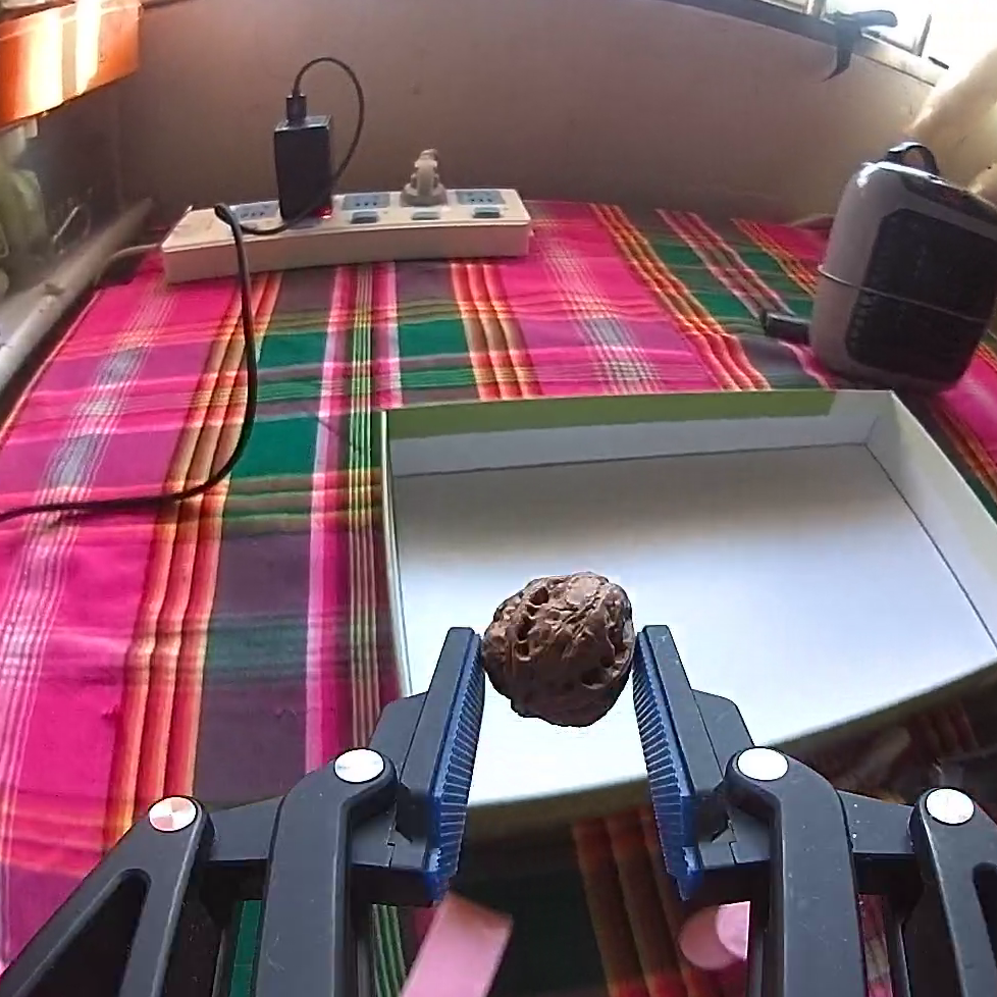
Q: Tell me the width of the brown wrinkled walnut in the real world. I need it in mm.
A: 27 mm, roughly.
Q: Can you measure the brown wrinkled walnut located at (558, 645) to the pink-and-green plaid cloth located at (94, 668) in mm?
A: Roughly 172 mm.
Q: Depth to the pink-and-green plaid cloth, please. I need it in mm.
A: 166 mm or so.
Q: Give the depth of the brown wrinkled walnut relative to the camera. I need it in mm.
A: Approximately 106 mm.
